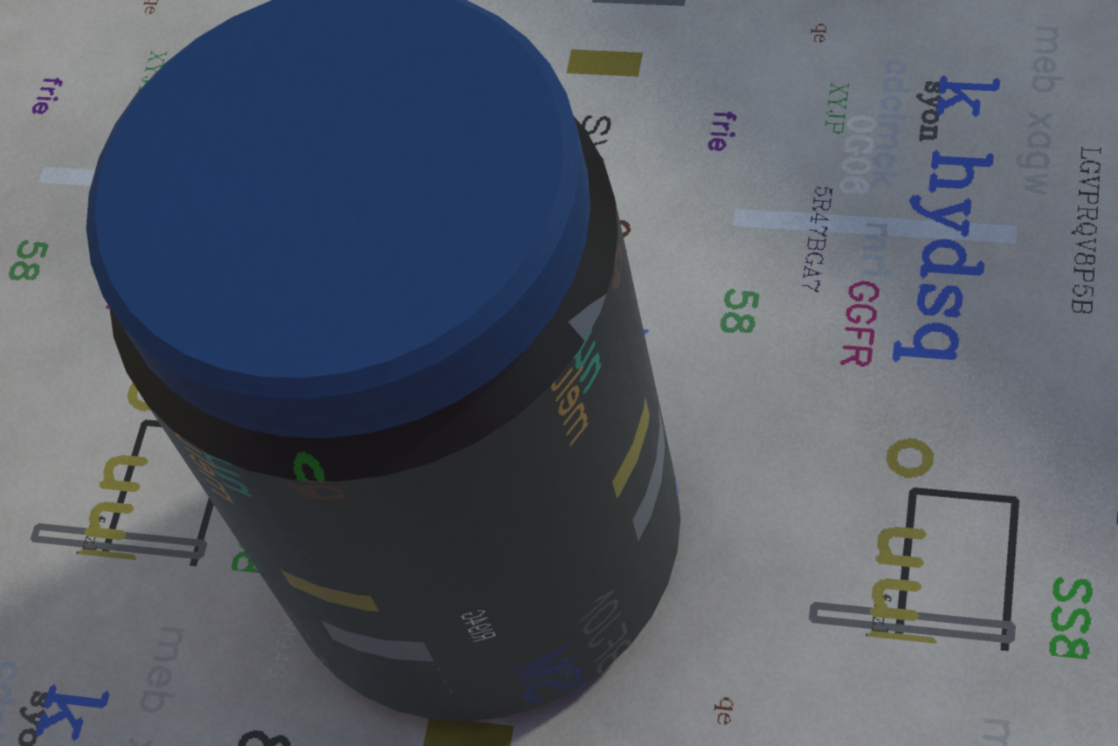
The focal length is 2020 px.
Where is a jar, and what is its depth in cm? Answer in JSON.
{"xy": [396, 343], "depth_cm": 26.3}
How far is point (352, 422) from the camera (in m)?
0.269
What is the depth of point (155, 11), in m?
0.462
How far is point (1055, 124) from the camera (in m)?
0.411
